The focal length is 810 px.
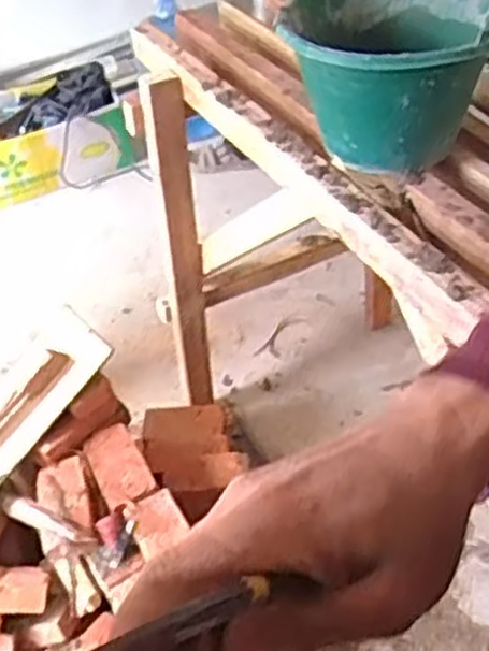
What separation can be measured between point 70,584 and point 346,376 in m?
0.77

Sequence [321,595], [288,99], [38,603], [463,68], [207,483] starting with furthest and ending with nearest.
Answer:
[207,483], [38,603], [288,99], [463,68], [321,595]

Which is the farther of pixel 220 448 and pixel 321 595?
pixel 220 448

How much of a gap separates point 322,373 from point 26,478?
0.70 m

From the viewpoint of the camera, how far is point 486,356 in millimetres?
331

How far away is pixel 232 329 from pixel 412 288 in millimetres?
1076

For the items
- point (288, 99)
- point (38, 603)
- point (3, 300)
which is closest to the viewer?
point (288, 99)

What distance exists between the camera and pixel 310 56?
0.85 metres

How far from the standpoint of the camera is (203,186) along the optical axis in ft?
7.78

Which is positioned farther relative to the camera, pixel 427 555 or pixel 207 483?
pixel 207 483

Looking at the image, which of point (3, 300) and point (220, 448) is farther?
point (3, 300)

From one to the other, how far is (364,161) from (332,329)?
41.40 inches

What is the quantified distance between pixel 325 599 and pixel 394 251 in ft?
2.14

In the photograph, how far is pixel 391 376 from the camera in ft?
6.00

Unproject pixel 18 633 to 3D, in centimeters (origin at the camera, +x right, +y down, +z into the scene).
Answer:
(-36.5, 49.7, 137.1)

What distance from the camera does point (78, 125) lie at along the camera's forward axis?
2290 mm

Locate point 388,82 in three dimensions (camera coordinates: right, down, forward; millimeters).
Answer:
(158, -267, 872)

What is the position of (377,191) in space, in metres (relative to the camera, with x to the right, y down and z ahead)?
(0.165, -0.165, 0.990)

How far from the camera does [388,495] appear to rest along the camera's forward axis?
28.2 centimetres

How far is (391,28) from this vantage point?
41.07 inches

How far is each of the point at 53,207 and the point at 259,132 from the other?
1444 millimetres

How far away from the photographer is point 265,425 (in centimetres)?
181.4

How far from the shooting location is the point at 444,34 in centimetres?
104.2
